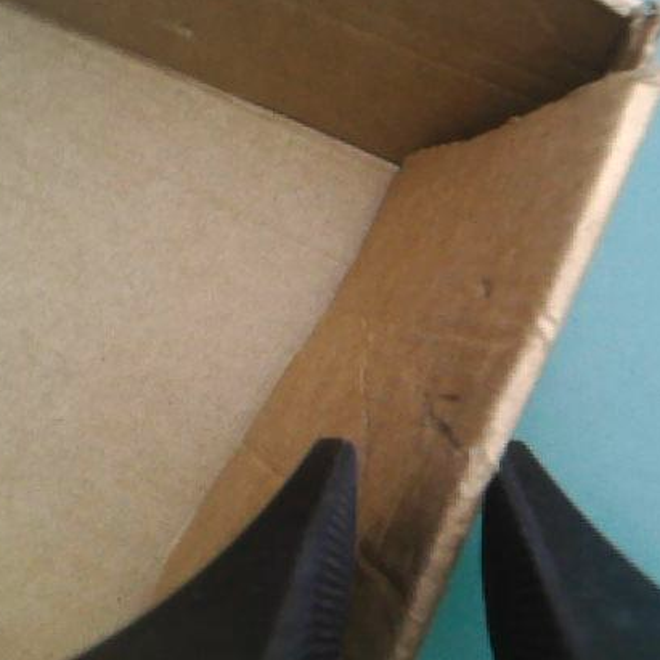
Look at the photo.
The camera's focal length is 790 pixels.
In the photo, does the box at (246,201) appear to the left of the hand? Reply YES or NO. YES
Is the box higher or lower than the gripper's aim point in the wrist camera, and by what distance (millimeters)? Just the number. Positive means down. -18
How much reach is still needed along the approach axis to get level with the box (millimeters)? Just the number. 110
